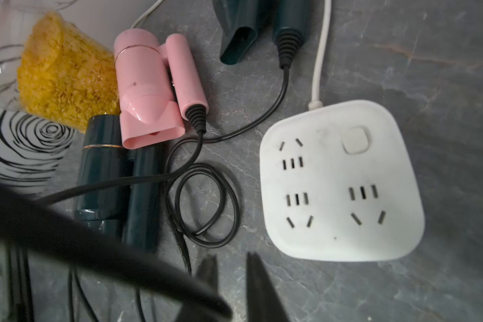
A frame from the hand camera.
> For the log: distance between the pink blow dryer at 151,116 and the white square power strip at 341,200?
0.206 m.
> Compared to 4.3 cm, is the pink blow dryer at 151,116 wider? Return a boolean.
True
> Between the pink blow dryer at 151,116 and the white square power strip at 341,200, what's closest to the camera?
The white square power strip.
